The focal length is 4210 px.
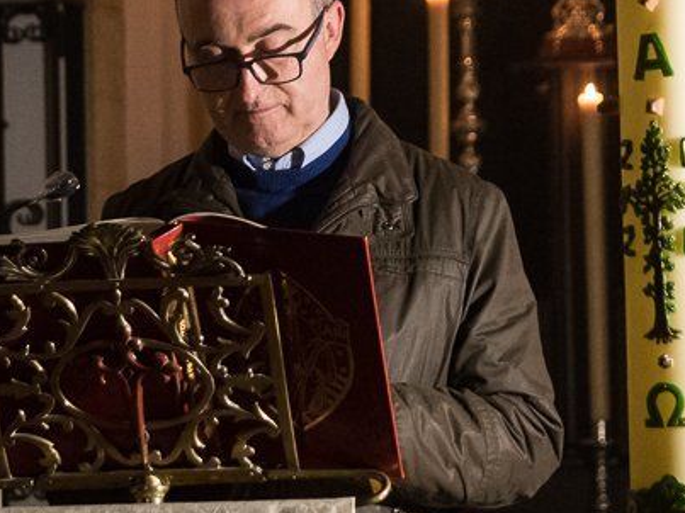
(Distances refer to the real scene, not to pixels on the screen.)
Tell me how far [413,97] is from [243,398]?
7977 millimetres

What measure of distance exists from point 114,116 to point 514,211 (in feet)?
4.94

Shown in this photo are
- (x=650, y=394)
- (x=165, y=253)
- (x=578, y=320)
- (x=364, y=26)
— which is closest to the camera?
(x=650, y=394)

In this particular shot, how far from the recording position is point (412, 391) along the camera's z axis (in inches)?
151

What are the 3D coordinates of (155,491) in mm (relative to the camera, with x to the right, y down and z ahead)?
(-134, 169, 3026)

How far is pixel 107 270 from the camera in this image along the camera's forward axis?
299 centimetres

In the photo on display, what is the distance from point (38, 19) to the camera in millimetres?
9821

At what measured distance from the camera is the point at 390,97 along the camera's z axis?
1097cm

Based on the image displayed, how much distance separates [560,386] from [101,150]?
1338 millimetres

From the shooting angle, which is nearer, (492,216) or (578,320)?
(492,216)

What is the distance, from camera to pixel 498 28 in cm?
1077

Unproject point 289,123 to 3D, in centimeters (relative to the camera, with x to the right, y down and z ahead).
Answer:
(-6, -14, 449)

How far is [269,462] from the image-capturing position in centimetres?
308

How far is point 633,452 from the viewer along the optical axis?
2372 millimetres

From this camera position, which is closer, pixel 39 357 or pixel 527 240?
pixel 39 357

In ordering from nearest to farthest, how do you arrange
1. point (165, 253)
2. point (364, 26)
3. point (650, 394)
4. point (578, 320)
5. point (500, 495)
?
point (650, 394) < point (165, 253) < point (500, 495) < point (364, 26) < point (578, 320)

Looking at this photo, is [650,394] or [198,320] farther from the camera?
[198,320]

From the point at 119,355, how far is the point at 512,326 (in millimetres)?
1426

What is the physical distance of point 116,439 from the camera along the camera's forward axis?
3.08 m

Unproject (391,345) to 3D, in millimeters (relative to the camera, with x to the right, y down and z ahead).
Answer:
(51, 93, 4382)

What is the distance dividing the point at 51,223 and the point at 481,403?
17.9 ft

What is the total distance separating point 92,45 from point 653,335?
709 centimetres

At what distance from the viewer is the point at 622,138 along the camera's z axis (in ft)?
7.77
